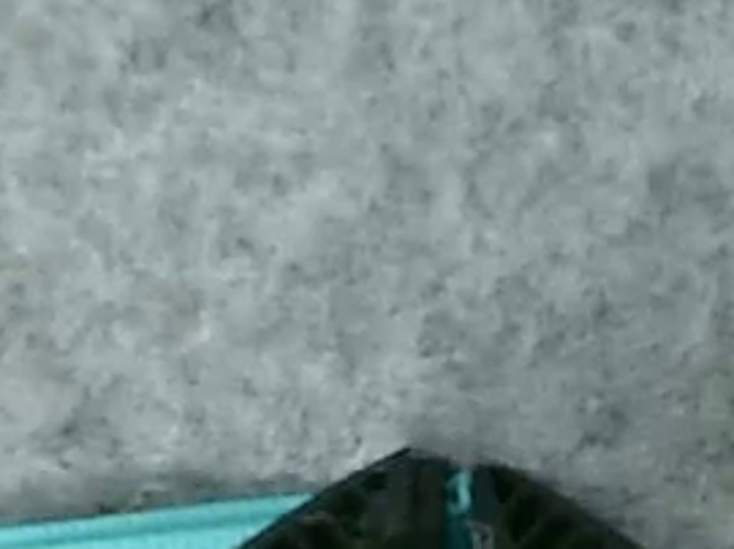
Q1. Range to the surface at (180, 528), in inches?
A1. ~4.9 inches

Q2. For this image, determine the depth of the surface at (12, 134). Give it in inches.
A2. ~4.5 inches

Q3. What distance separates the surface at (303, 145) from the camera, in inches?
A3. ~4.4 inches

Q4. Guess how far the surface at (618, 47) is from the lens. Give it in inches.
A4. ~4.1 inches

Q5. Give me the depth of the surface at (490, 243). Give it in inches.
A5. ~4.4 inches

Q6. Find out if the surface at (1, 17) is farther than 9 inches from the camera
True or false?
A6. false

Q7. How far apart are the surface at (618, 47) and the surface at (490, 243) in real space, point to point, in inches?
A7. ~0.8 inches

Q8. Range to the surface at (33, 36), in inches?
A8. ~4.4 inches

